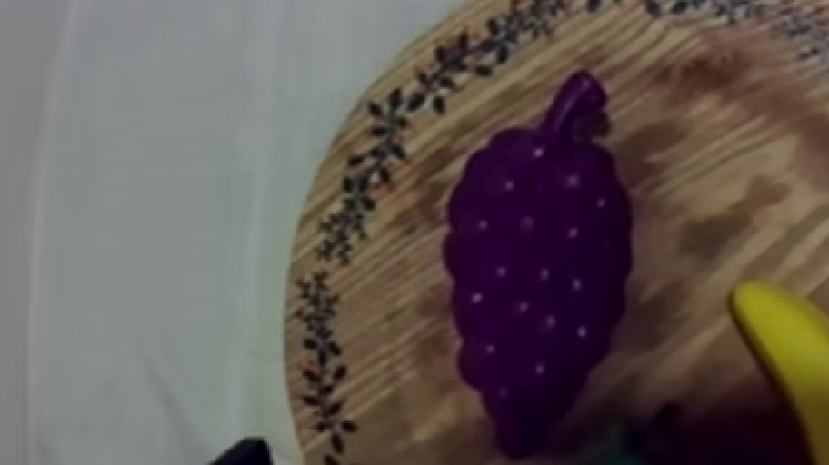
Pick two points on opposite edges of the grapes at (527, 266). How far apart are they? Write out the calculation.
Real span ≈ 6.5 cm
Edges: (451, 278), (631, 252)
Span in the image = √((631 − 451)² + (278 − 252)²) = 182 px
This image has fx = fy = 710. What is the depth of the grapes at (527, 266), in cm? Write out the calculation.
Distance from the camera = focal length × real span / span in the image = 710 × 6.5 / 182 = 25.4 cm
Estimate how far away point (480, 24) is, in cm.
28.2
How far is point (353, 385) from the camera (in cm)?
31.4
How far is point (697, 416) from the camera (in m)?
0.27
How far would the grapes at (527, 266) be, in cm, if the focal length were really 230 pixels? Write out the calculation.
Distance from the camera = focal length × real span / span in the image = 230 × 6.5 / 182 = 8.2 cm
